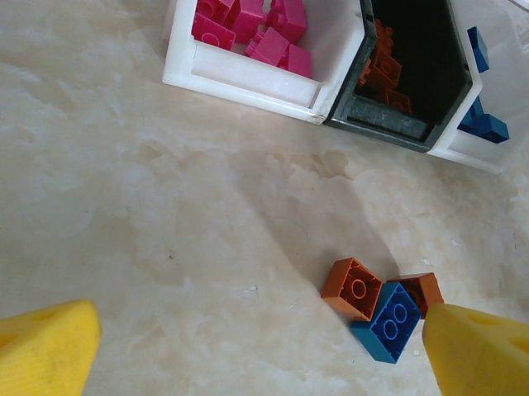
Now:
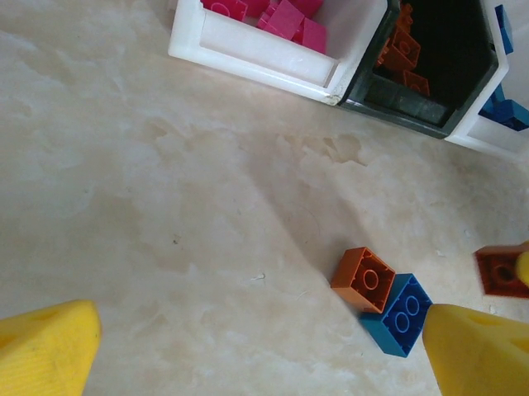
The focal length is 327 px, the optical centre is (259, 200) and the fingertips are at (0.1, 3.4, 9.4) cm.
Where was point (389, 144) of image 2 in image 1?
[375, 159]
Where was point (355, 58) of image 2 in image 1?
[337, 80]
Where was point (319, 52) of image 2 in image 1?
[303, 76]
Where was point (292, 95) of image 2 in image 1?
[279, 116]
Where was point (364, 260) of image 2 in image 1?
[351, 270]
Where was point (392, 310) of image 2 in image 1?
[380, 318]
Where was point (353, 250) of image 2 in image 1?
[341, 261]
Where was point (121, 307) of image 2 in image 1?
[120, 320]
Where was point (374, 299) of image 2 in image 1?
[362, 308]
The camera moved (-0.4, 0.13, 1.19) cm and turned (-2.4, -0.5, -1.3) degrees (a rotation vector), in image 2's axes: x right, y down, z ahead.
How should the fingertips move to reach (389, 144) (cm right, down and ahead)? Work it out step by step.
Match in image 1: (375, 159)
Lens distortion: small
Corrected for the turn = (375, 159) rotated by (2.4, 0.5, 1.3) degrees = (380, 148)
Disparity in x = 380 - 389 = -9 px, too small to triangulate
Estimated depth ≈ 29.1 cm
Right of the camera = (x - centre x) * depth / focal length = (389 - 259) * 29.1 / 327 = 11.6 cm
Down from the camera = (y - centre y) * depth / focal length = (144 - 200) * 29.1 / 327 = -5.0 cm
Offset = (right, down, depth) - fingertips = (11.6, -5.0, 29.1) - (0.1, 3.4, 9.4) = (11.5, -8.4, 19.7) cm
Would the fingertips close on that exact spot? no
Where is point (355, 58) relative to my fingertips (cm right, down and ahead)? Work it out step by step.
Match in image 1: (337, 80)
Lens distortion: small
Corrected for the turn = (337, 80) rotated by (2.4, 0.5, 1.3) degrees = (344, 66)
Disparity in x = 344 - 355 = -11 px
Pixels from centre = 344 - 259 = 85 px
Depth = (focal length * move right - pixels from centre * move ahead) / disparity = (327 * (-0.4) - 85 * 1.19) / (-11) = (-130.8 - 101.15) / (-11) = -231.95 / (-11) = 21.1 cm
Right of the camera ≈ 6.3 cm
Down from the camera ≈ -9.3 cm
Offset = (right, down, depth) - fingertips = (6.3, -9.3, 21.1) - (0.1, 3.4, 9.4) = (6.2, -12.7, 11.7) cm
Would the fingertips close on that exact spot? no
